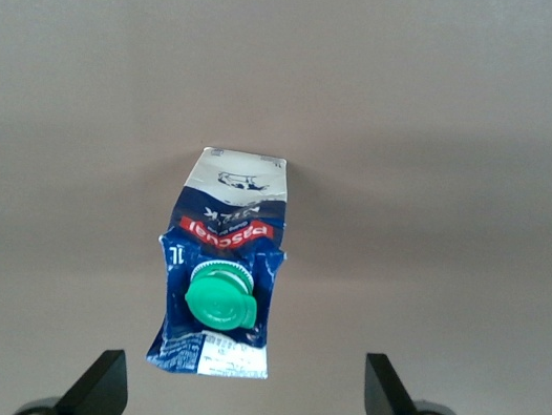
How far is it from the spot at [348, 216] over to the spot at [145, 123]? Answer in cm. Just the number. 20.4
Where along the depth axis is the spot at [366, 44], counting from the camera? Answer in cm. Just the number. 33.2
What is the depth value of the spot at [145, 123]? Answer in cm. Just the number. 35.4
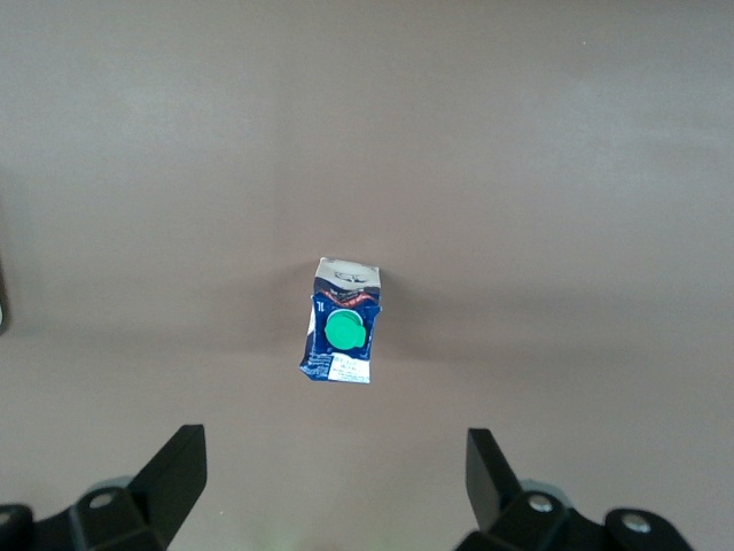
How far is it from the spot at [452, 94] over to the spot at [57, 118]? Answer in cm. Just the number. 46.7
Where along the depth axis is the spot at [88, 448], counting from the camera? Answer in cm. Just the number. 61.1
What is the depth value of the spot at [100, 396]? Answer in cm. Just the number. 59.5
